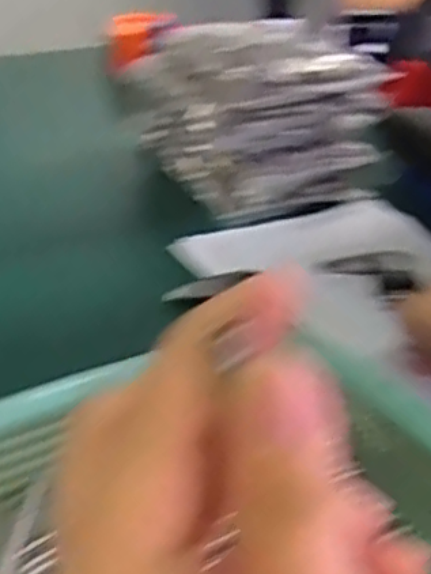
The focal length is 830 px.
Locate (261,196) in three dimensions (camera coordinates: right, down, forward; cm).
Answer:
(4.2, -8.4, 78.8)

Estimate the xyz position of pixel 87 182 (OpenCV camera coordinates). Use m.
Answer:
(-0.149, -0.121, 0.958)

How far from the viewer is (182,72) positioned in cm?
75.7

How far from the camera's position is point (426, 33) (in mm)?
979

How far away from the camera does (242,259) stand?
0.73 meters

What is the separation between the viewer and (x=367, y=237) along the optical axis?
778 millimetres

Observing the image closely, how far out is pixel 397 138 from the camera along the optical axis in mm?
812

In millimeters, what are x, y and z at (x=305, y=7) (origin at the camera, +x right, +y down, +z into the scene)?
(99, -314, 957)

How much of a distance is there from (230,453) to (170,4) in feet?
5.69

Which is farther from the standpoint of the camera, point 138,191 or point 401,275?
point 138,191

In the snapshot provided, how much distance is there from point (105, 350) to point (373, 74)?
0.33 meters

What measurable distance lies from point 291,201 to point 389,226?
9.4cm

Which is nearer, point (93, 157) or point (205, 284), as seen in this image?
point (205, 284)

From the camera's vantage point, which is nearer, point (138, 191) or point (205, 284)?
point (205, 284)

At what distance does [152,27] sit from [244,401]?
947 mm

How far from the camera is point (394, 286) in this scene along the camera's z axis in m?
0.68

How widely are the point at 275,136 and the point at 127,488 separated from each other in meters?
0.64

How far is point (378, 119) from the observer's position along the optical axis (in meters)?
0.81

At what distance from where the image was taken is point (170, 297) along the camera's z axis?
65.6 centimetres

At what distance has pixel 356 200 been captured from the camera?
803mm

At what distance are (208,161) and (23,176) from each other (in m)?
0.29
